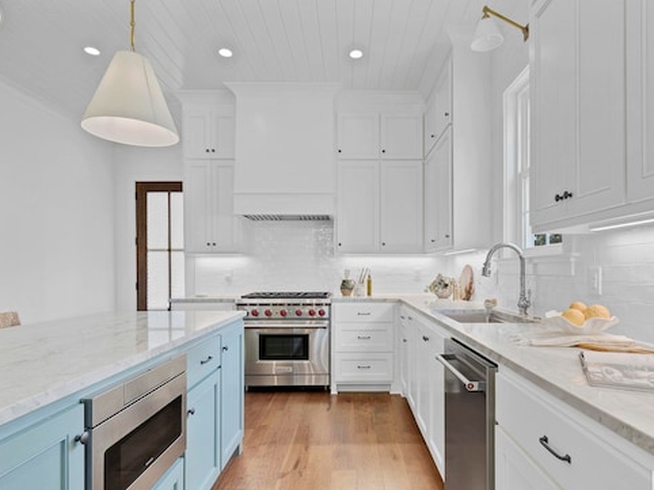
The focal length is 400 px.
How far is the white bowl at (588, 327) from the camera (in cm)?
141.1
